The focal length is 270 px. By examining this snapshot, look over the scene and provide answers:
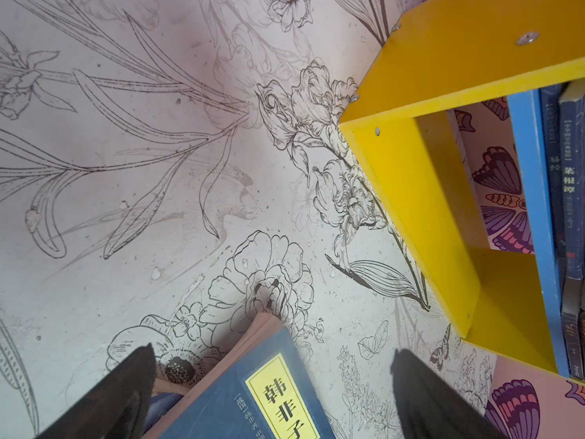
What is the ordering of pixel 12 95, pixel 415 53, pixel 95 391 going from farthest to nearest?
pixel 415 53 → pixel 12 95 → pixel 95 391

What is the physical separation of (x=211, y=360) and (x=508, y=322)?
565mm

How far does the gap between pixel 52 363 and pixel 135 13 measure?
0.189m

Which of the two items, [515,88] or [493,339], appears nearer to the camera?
[515,88]

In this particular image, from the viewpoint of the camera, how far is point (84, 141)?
136 mm

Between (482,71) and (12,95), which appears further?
(482,71)

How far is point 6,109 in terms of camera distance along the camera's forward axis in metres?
0.115

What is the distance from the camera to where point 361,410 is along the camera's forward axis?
332 millimetres

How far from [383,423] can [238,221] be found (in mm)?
338

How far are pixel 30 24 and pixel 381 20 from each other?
1.109ft

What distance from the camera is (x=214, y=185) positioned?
0.620 ft

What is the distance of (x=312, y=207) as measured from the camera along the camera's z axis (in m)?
0.258

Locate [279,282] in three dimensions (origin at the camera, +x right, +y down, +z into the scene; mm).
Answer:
(-12, 51, 235)

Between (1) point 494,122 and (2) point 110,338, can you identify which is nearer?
(2) point 110,338

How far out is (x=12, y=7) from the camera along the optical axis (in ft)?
0.374

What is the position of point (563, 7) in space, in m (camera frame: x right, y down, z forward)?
(0.174, -0.127, 0.183)

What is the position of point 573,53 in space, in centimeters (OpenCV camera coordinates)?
(15.4, -8.6, 15.8)

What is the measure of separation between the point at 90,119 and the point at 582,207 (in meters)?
0.368

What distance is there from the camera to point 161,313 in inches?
6.67

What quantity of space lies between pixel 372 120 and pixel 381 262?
170 mm

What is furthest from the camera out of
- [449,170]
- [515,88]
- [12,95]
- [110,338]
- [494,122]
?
[494,122]

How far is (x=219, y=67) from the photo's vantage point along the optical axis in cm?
18.6

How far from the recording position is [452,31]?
9.85 inches
